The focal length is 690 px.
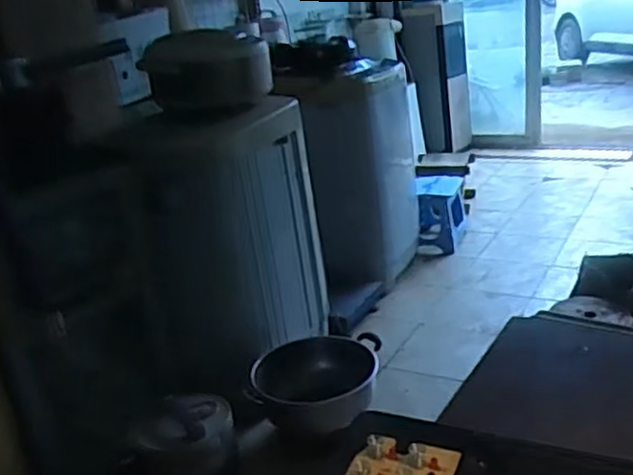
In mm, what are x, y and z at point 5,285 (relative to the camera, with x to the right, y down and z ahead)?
(-618, 96, 1384)

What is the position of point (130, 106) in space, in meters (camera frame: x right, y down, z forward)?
(-0.581, -0.409, 2.173)

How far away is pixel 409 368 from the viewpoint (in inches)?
81.46

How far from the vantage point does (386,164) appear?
2.707m

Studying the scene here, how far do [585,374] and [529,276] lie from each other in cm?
228.8

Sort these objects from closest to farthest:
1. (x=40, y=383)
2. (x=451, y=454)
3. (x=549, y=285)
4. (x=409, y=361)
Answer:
(x=451, y=454) → (x=40, y=383) → (x=409, y=361) → (x=549, y=285)

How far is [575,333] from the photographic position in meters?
0.672

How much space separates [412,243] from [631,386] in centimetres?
230.3

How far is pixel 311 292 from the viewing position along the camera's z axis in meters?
2.107

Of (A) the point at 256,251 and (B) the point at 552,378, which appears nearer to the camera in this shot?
(B) the point at 552,378

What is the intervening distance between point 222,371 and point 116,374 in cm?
26.8

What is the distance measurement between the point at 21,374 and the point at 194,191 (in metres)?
0.549

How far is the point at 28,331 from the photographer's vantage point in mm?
1434

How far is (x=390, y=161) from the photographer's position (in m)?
2.745

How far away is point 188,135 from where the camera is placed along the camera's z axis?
1.637 m

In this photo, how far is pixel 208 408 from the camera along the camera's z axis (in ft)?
5.388

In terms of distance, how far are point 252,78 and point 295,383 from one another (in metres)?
0.830

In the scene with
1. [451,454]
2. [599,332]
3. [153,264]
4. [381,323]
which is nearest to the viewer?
[451,454]

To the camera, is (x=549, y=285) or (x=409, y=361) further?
(x=549, y=285)

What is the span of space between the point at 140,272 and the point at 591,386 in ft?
3.920

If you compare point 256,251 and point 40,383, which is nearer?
point 40,383

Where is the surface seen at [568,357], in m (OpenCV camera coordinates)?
(0.232, 0.111, 0.633)

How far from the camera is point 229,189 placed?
5.546 feet
